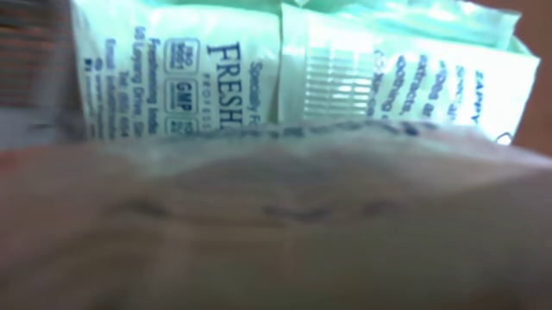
(1) Check whether the distance from the camera to point (390, 19) is below 7 cm. Write 1 for yes and 0 for no.
Solution: 0
